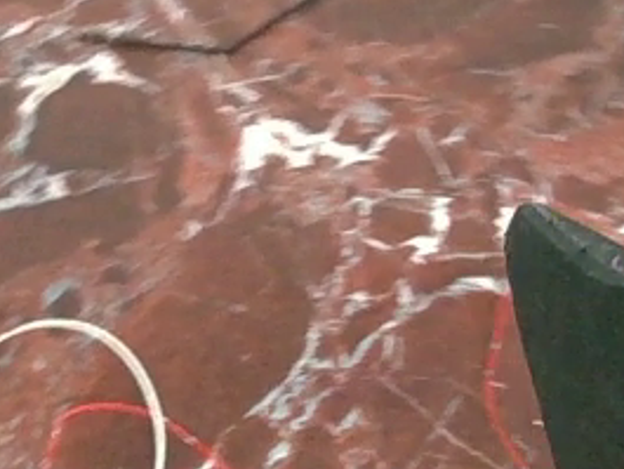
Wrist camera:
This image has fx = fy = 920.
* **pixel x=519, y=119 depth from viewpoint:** 521 mm.
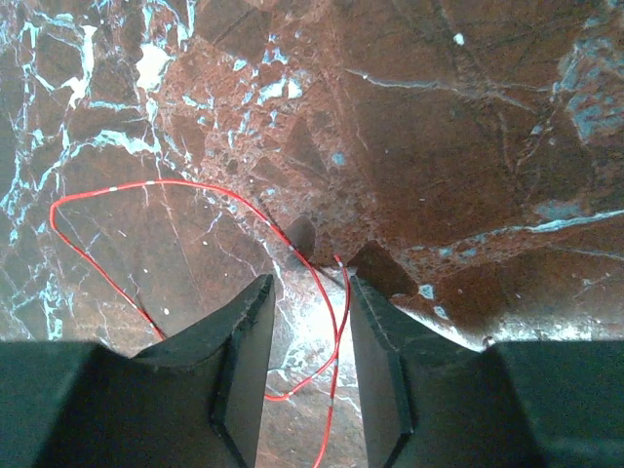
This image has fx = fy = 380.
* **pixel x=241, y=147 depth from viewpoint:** 156 mm.
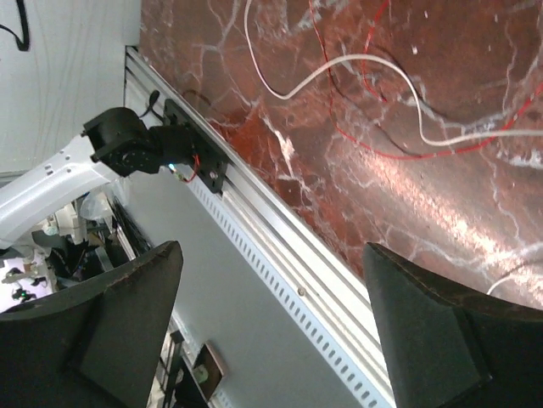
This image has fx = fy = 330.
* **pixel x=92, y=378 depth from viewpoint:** 77 mm.
